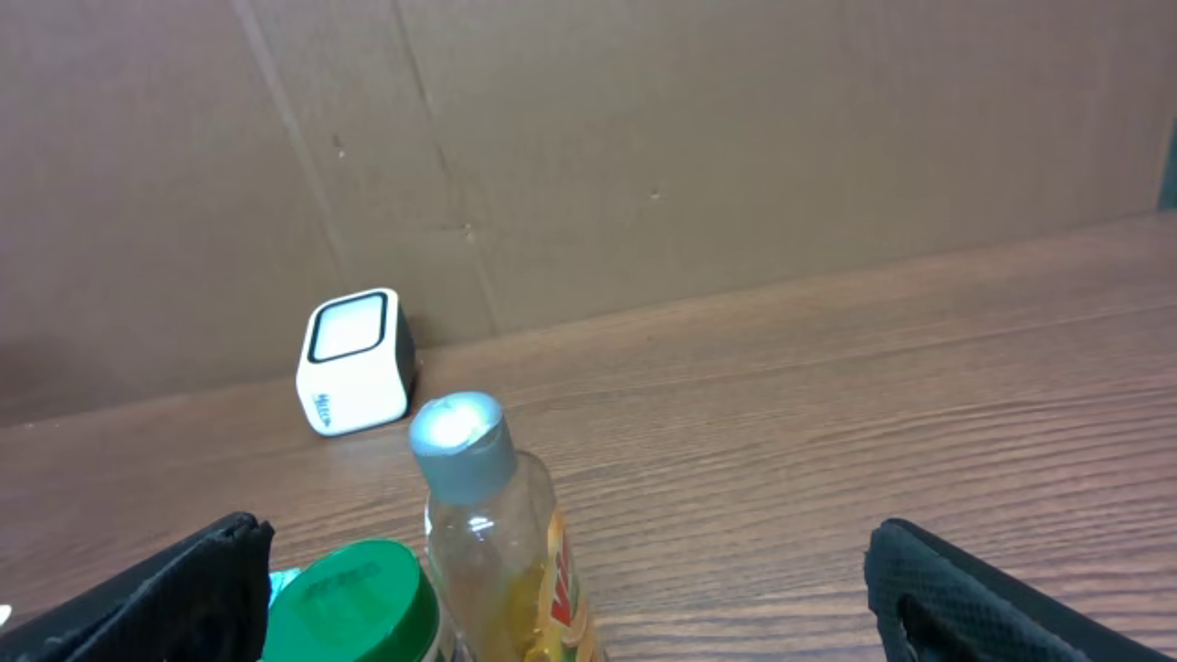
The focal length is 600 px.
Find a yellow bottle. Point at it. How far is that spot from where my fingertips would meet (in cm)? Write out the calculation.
Where the fingertips would meet: at (581, 547), depth ≈ 9.5 cm
Yellow bottle: at (497, 539), depth ≈ 19.3 cm
Ahead = object depth - fingertip depth = 19.3 - 9.5 = 9.8 cm
Right of the fingertips ≈ -2.7 cm
Down from the fingertips ≈ 3.4 cm
Total distance = √(ahead² + right² + down²) = √(9.8² + (-2.7)² + 3.4²) = 10.7 cm
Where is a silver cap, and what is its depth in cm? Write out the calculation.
Location: (460, 434)
Edge pixels: (445, 396), (480, 501)
Size in pixels = √((480 - 445)² + (501 - 396)²) = 111 px
Real size ≈ 3.5 cm
Depth = focal length × real size / size in pixels = 600 × 3.5 / 111 = 18.9 cm
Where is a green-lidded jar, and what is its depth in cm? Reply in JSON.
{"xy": [357, 613], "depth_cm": 23.3}
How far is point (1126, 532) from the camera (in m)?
0.280
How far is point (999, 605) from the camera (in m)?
0.067
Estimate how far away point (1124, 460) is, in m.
0.318
